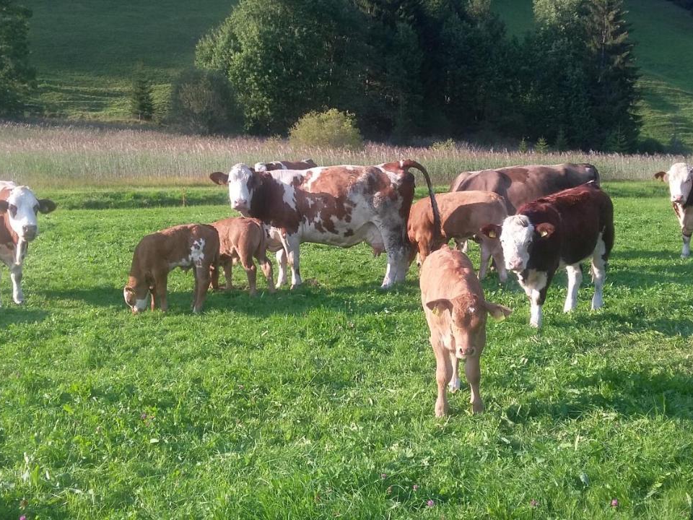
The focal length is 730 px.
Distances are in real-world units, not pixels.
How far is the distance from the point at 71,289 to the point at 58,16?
7401 cm

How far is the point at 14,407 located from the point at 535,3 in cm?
8021

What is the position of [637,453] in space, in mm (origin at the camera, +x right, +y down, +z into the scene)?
(2149, 1437, 5514)

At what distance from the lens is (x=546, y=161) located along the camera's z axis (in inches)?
1399

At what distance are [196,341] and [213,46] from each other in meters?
54.9

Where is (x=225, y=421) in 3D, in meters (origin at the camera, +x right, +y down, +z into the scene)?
(-1.06, 1.41, 6.28)

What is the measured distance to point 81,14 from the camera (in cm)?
7712

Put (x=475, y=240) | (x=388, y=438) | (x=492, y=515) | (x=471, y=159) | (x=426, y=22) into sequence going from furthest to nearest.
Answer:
(x=426, y=22) > (x=471, y=159) > (x=475, y=240) > (x=388, y=438) > (x=492, y=515)

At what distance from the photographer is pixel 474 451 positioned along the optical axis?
5.56 m

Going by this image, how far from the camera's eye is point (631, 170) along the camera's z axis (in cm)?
3565

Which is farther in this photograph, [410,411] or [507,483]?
[410,411]

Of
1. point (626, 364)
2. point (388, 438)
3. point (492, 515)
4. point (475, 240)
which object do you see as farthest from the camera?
point (475, 240)

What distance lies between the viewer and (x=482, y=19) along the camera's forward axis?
65672mm

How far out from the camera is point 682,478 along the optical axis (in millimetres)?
5204

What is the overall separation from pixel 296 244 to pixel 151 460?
7.12 meters

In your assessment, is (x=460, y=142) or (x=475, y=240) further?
(x=460, y=142)

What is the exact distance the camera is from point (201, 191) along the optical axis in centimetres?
2571

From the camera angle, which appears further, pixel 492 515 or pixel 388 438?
pixel 388 438

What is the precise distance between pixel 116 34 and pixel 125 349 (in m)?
72.0

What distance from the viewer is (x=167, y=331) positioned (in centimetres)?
925

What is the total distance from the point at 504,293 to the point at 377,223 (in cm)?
245

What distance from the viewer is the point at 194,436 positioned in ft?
19.5

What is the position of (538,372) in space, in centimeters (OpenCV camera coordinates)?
(192, 112, 738)
